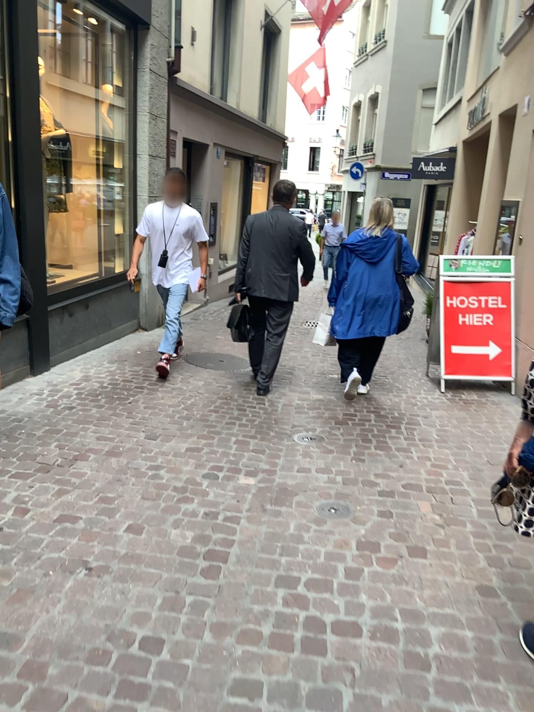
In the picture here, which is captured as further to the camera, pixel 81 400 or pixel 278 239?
pixel 278 239

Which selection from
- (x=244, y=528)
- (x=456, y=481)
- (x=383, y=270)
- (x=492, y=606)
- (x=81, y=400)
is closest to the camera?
(x=492, y=606)

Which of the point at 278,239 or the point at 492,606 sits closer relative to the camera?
the point at 492,606

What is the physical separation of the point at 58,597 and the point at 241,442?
1.75 metres

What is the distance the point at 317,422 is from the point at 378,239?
4.79ft

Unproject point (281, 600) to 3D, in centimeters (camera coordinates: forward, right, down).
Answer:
(216, 5, 92)

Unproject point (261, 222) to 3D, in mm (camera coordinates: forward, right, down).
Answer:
(4543, -34, -962)

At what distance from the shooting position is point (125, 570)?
226 cm

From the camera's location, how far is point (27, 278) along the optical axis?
312 cm

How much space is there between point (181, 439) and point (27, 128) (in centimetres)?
228

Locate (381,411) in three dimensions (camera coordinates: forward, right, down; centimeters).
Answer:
(446, 86, 48)

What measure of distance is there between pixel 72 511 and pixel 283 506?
980 millimetres

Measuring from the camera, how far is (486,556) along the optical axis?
8.35 ft

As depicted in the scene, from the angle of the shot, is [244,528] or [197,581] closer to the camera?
[197,581]

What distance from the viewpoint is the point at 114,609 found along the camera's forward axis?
6.68ft

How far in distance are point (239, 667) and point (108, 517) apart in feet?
3.44

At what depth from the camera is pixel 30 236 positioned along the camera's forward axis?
3.18 metres

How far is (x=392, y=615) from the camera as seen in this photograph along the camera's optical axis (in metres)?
2.12

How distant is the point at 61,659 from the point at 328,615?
891 millimetres

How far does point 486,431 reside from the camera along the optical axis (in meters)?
4.06

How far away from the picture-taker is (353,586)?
227cm

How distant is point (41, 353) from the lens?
4.49 metres

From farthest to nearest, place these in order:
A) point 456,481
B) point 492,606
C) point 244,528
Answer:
point 456,481 > point 244,528 > point 492,606
